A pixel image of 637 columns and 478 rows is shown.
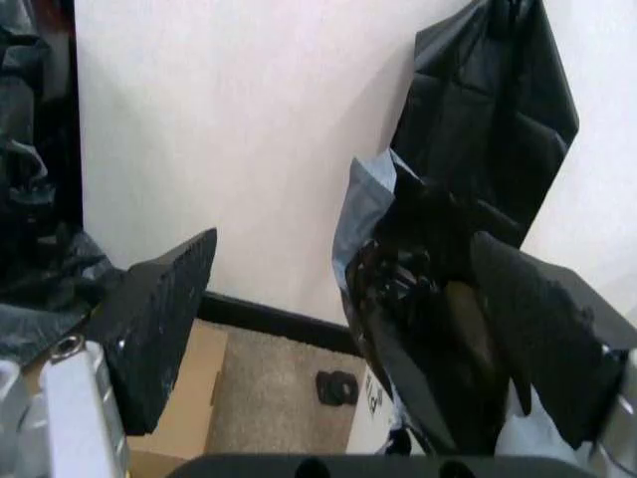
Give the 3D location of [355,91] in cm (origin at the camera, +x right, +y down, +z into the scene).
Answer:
(6.0, -17.1, 49.6)

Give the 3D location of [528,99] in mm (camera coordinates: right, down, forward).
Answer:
(307, -153, 465)

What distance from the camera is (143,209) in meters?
0.544

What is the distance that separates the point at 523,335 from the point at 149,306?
4.10 inches

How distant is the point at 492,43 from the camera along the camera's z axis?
44.5 centimetres

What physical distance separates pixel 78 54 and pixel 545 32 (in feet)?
2.163

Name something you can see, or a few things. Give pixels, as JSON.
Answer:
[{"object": "bag", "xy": [428, 288]}]

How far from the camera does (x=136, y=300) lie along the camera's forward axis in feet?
0.268

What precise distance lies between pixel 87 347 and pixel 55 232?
0.584m

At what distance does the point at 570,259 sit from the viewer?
618mm

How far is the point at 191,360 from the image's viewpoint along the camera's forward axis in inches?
19.06

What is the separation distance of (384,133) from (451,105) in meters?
0.105

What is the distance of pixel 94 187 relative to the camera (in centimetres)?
52.6

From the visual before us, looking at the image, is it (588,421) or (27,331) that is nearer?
(588,421)

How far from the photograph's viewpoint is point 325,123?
20.09 inches

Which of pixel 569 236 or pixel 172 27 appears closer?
pixel 172 27

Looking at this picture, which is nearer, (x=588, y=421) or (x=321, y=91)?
(x=588, y=421)

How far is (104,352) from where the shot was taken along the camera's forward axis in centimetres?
7.1
